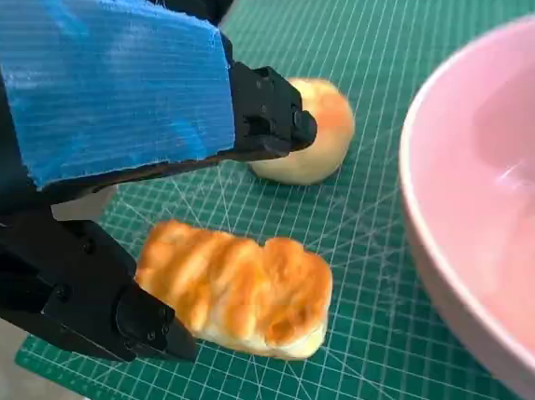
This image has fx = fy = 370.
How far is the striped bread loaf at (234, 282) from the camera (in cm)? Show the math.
Actual size ≈ 5.8 cm
Edges: (224, 347), (241, 237)
Size in pixels = sqrt((241 - 224)^2 + (347 - 237)^2) = 111 px
Depth = focal length * actual size / size in pixels = 370 * 5.8 / 111 = 19.3 cm
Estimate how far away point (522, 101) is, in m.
0.185
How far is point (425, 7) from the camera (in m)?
0.335
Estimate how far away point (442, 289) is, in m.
0.120
